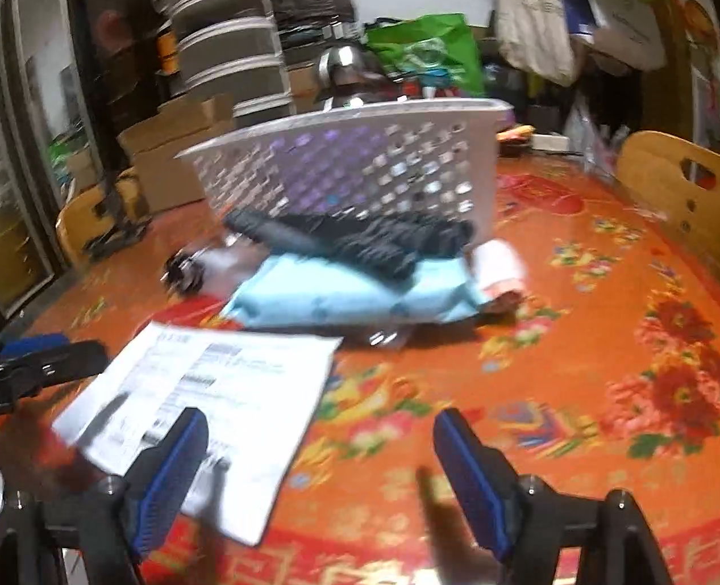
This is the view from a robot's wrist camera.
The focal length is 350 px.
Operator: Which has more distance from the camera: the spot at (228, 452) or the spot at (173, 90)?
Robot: spot at (173, 90)
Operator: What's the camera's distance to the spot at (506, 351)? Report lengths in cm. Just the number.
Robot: 19
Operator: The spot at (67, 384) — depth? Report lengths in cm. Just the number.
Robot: 21
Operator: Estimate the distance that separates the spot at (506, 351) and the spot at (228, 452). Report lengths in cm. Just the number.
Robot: 16
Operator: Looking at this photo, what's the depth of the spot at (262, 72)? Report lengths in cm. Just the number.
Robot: 64
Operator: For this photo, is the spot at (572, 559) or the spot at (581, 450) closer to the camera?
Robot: spot at (572, 559)
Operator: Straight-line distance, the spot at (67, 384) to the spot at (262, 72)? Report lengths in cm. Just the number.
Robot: 72
